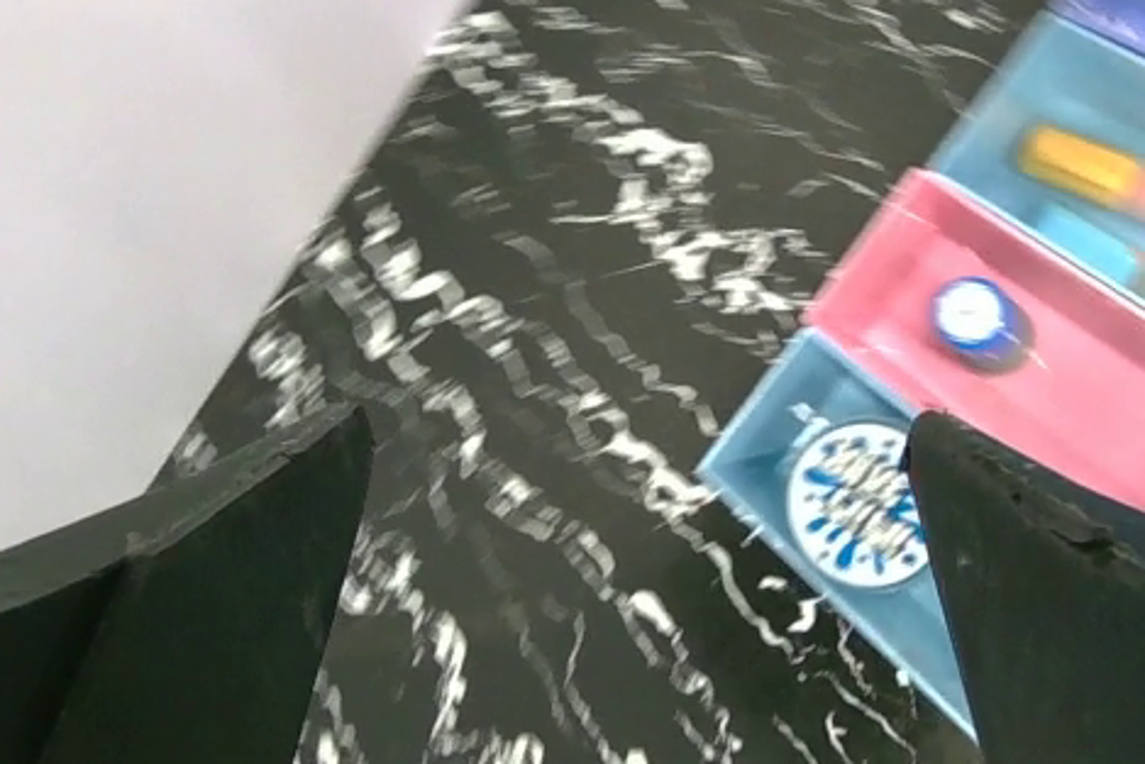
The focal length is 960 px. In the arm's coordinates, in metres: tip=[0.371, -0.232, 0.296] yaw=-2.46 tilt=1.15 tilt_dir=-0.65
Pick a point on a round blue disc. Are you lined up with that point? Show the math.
Round blue disc: at (863, 496)
Where the gripper would land if it went straight down: (972, 484)
Gap right in the picture ≈ -0.026 m
Gap up in the picture ≈ -0.007 m
Picture right, in the arm's axes = (cos(yaw), sin(yaw)) = (cos(-2.46), sin(-2.46)) = (-0.777, -0.630)
Picture up, in the arm's axes = (-sin(yaw), cos(yaw)) = (0.630, -0.777)
Move = gap right × picture right + gap up × picture up = -0.026 × (-0.777, -0.630) + (-0.007) × (0.630, -0.777) = (0.016, 0.022) m
Goal = tip + move = (0.371, -0.232) + (0.016, 0.022) = (0.387, -0.210) m
Length of the move = √(0.016² + 0.022²) = 0.027 m
Lined up (within 0.02 m)? 0.027 ≥ 0.02, so no
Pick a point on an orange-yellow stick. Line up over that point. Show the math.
Orange-yellow stick: at (1138, 184)
Where the gripper would land if it went straight down: (972, 484)
Gap right in the picture ≈ 0.075 m
Gap up in the picture ≈ 0.116 m
Picture right, in the arm's axes = (cos(yaw), sin(yaw)) = (cos(-2.46), sin(-2.46)) = (-0.777, -0.630)
Picture up, in the arm's axes = (-sin(yaw), cos(yaw)) = (0.630, -0.777)
Move = gap right × picture right + gap up × picture up = 0.075 × (-0.777, -0.630) + 0.116 × (0.630, -0.777) = (0.015, -0.137) m
Goal = tip + move = (0.371, -0.232) + (0.015, -0.137) = (0.386, -0.369) m
Length of the move = √(0.015² + (-0.137)²) = 0.138 m
Lined up before the move (within 0.02 m)? 0.138 ≥ 0.02, so no
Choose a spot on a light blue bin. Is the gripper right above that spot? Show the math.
Light blue bin: at (755, 435)
Where the gripper would land if it went straight down: (972, 484)
Gap right in the picture ≈ -0.074 m
Gap up in the picture ≈ 0.019 m
Picture right, in the arm's axes = (cos(yaw), sin(yaw)) = (cos(-2.46), sin(-2.46)) = (-0.777, -0.630)
Picture up, in the arm's axes = (-sin(yaw), cos(yaw)) = (0.630, -0.777)
Move = gap right × picture right + gap up × picture up = -0.074 × (-0.777, -0.630) + 0.019 × (0.630, -0.777) = (0.069, 0.032) m
Goal = tip + move = (0.371, -0.232) + (0.069, 0.032) = (0.440, -0.200) m
Length of the move = √(0.069² + 0.032²) = 0.076 m
Lined up (within 0.02 m)? 0.076 ≥ 0.02, so no
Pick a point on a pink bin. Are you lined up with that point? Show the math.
Pink bin: at (1138, 399)
Where the gripper would land if it went straight down: (972, 484)
Gap right in the picture ≈ 0.066 m
Gap up in the picture ≈ 0.032 m
Picture right, in the arm's axes = (cos(yaw), sin(yaw)) = (cos(-2.46), sin(-2.46)) = (-0.777, -0.630)
Picture up, in the arm's axes = (-sin(yaw), cos(yaw)) = (0.630, -0.777)
Move = gap right × picture right + gap up × picture up = 0.066 × (-0.777, -0.630) + 0.032 × (0.630, -0.777) = (-0.031, -0.066) m
Goal = tip + move = (0.371, -0.232) + (-0.031, -0.066) = (0.340, -0.298) m
Length of the move = √((-0.031)² + (-0.066)²) = 0.073 m
Lined up (within 0.02 m)? 0.073 ≥ 0.02, so no
